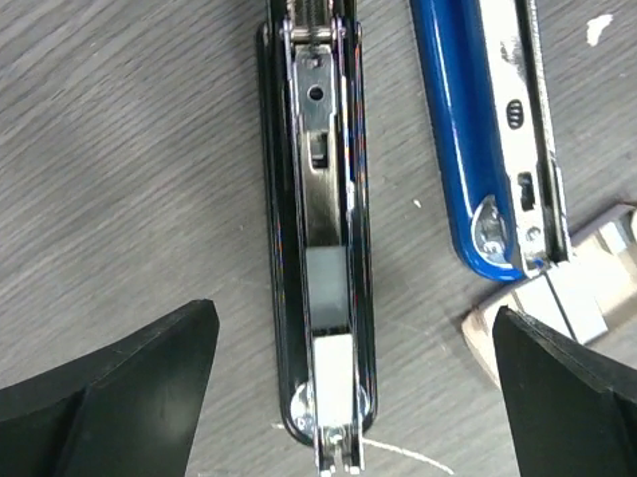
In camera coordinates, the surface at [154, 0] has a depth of 16.1 centimetres.
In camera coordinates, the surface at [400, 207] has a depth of 18.2 centimetres.
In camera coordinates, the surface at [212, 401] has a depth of 19.9 centimetres.
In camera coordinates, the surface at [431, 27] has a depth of 15.8 centimetres.
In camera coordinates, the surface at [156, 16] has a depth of 16.2 centimetres.
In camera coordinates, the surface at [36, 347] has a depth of 19.0 centimetres.
